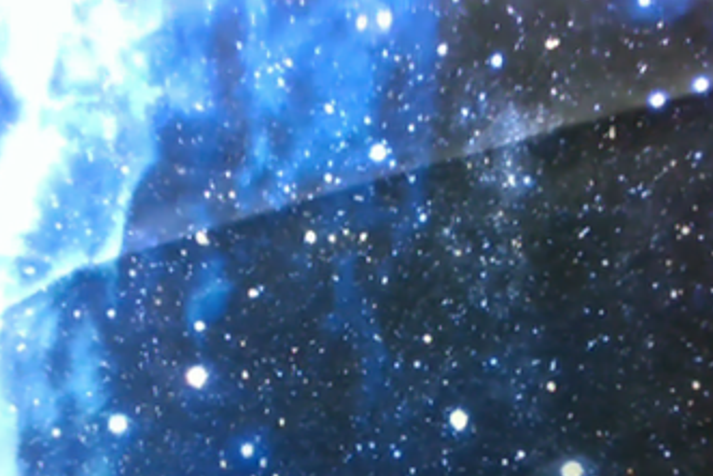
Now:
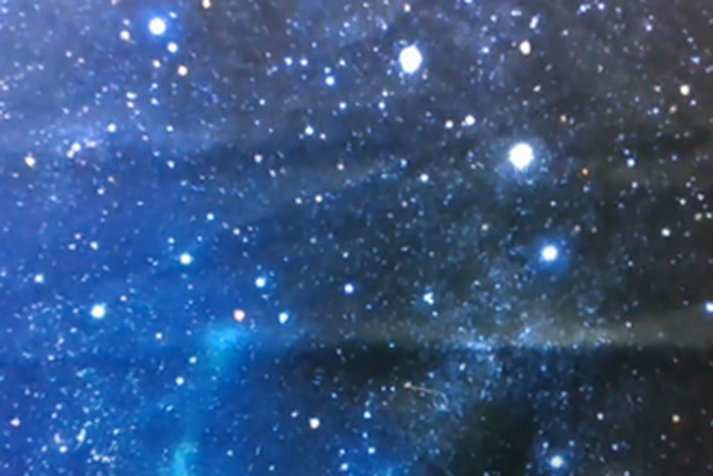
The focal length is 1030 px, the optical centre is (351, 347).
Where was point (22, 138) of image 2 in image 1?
out of view
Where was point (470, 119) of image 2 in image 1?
[522, 452]
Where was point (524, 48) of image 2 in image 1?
[552, 386]
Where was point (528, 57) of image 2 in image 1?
[557, 392]
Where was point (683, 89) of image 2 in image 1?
[695, 385]
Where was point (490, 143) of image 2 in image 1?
[543, 467]
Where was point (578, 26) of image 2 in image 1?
[592, 359]
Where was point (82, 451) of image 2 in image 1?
out of view
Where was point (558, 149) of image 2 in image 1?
[603, 458]
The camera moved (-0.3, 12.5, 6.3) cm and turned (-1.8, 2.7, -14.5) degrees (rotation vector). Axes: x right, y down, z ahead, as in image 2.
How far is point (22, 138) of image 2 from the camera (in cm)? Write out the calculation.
Match in image 1: out of view, so can't triangulate
Depth by eye ≈ 36.5 cm
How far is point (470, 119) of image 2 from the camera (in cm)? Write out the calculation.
Match in image 1: (522, 452)
Lens distortion: small
With the camera's turn undone = (522, 452) rotated by (1.8, -2.7, 14.5) degrees = (445, 452)
Shift in y = 452 - 119 = 333 px
Pixels from centre = 452 - 347 = 105 px
Depth = (focal length × move down - pixels from centre × move ahead) / shift = (1030 × 12.5 - 105 × 6.3) / 333 = (12875 - 661.5) / 333 = 12213.5 / 333 = 36.7 cm
